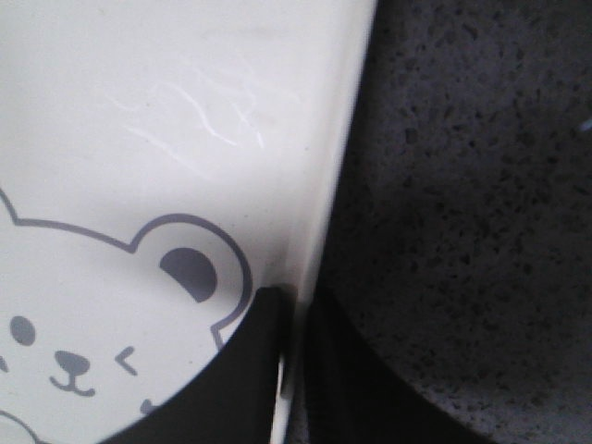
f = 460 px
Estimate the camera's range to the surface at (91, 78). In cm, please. 12.1cm
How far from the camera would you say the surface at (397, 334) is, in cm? 12.4cm
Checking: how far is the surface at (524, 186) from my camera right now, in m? 0.106m
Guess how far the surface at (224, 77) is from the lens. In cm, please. 11.4cm
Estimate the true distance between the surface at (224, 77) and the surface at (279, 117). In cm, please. 1.7cm
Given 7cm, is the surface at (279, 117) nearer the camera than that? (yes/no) No
